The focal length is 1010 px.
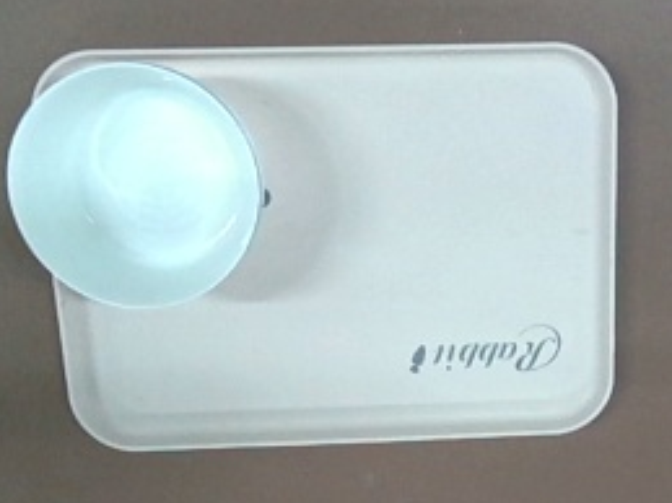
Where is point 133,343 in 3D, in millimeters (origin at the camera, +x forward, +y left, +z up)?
(586, 111, -53)

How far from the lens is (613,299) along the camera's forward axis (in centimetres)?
56.0

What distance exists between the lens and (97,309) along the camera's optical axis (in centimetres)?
58.4

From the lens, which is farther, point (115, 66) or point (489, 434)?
point (489, 434)

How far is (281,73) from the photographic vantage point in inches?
21.71

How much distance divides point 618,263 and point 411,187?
12.5 centimetres

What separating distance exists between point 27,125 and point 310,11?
0.498ft

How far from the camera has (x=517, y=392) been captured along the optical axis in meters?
0.573

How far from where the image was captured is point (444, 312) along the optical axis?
568 millimetres

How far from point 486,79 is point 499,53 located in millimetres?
15

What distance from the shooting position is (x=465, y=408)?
577 millimetres

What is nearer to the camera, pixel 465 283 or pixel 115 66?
pixel 115 66

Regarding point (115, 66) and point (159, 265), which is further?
point (159, 265)

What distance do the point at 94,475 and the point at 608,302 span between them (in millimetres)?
314

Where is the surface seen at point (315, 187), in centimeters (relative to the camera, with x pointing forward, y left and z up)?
(56.2, 0.9, 3.4)

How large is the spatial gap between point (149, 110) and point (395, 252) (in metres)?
0.148

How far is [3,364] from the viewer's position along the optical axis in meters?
0.596

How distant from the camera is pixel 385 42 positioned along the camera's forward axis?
21.47 inches

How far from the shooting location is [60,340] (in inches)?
23.25

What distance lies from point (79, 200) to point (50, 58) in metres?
0.080

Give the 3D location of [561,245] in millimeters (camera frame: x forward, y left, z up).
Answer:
(555, -127, 4)
